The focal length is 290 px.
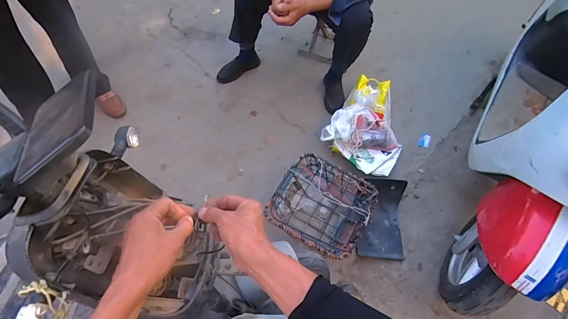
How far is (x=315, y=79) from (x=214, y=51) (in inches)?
20.89

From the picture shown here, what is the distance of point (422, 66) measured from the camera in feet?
4.55

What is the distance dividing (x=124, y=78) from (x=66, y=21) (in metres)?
0.35

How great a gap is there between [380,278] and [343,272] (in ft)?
0.43

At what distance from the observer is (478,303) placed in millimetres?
752

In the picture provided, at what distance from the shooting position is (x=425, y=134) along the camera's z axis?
1268 mm

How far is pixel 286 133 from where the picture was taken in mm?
1262

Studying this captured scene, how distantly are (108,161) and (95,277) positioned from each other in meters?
0.18

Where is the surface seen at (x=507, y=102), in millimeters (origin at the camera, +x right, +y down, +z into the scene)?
(689, -174, 898)

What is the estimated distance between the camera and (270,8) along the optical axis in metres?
0.95

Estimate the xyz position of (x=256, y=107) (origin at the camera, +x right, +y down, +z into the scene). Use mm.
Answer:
(-125, -235, 1330)

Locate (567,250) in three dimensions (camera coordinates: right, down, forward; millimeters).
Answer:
(630, 201, 648)

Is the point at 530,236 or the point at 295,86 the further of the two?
the point at 295,86

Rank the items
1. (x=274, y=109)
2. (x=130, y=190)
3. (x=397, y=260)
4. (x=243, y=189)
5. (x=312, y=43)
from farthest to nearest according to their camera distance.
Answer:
(x=312, y=43)
(x=274, y=109)
(x=243, y=189)
(x=397, y=260)
(x=130, y=190)

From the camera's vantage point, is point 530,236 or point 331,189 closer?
point 530,236

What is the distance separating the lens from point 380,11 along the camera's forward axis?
154.3 centimetres

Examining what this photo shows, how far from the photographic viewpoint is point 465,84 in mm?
1348

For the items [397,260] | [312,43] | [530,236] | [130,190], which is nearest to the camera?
[130,190]

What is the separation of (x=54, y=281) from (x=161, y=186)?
2.637 feet

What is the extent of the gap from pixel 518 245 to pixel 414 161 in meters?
0.56

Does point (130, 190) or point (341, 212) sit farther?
point (341, 212)

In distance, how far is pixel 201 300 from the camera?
0.51 m

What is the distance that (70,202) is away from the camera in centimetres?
35.4
